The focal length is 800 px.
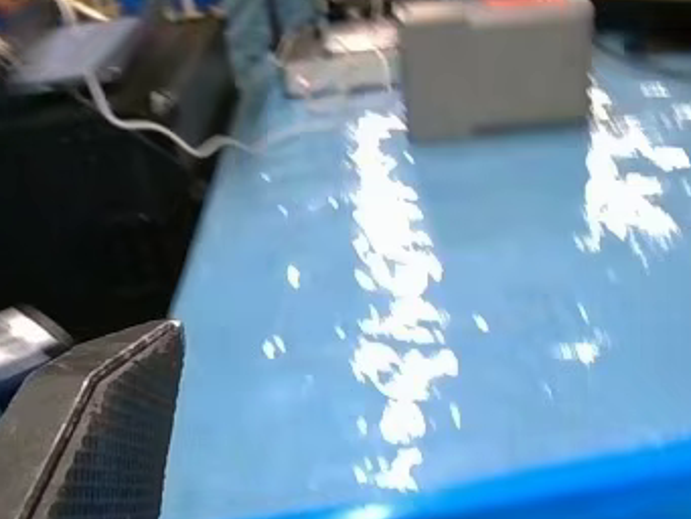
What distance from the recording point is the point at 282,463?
14.32 inches

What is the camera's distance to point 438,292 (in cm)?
47.9

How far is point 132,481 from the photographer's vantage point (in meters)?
0.08

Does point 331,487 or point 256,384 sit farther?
point 256,384

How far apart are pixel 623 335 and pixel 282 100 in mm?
593

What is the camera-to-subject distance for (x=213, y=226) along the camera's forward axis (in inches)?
25.01

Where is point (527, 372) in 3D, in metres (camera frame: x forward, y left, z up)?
(0.398, -0.092, -0.057)

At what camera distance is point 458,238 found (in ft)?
1.77

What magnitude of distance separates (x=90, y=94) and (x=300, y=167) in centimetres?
20.5

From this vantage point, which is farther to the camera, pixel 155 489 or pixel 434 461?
pixel 434 461

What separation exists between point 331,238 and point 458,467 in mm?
255

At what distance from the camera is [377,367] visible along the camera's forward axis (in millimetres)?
418

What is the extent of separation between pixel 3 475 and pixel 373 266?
0.46 meters

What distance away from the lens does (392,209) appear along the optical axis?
0.60 meters

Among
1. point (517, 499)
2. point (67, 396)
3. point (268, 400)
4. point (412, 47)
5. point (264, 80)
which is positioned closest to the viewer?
point (67, 396)

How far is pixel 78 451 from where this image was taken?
6.9 cm

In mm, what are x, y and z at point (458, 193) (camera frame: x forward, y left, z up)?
(612, -88, 50)

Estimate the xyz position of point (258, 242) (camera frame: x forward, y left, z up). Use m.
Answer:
(0.584, 0.063, 0.012)

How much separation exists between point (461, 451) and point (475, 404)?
34 millimetres

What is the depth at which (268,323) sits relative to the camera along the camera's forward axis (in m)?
0.47

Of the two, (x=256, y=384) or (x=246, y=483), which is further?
(x=256, y=384)

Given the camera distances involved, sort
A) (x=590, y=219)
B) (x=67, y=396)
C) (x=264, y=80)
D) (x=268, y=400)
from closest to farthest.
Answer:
(x=67, y=396), (x=268, y=400), (x=590, y=219), (x=264, y=80)

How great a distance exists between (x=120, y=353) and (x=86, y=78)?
0.68m
